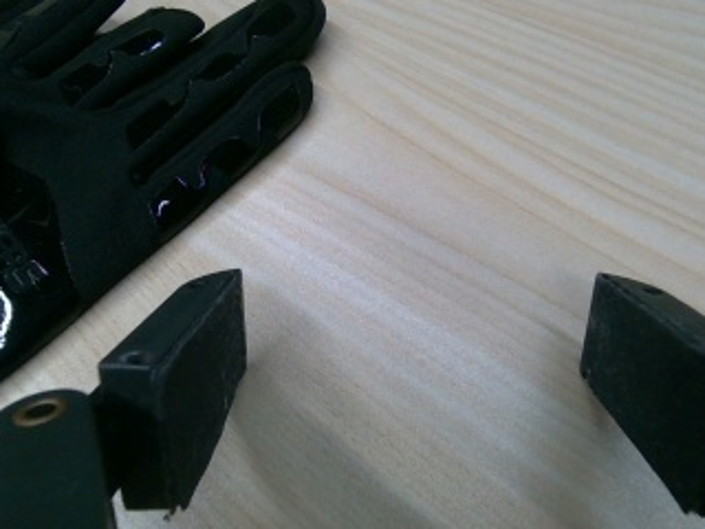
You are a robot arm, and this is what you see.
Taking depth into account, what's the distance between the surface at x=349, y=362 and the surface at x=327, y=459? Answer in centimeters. 2.0 cm
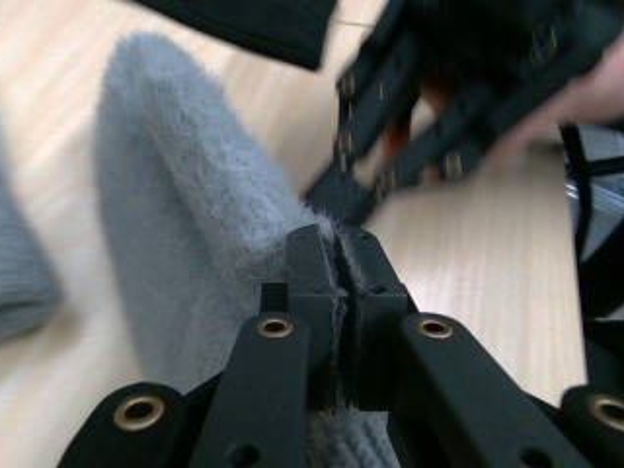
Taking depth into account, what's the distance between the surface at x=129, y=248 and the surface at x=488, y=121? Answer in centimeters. 13.9 cm
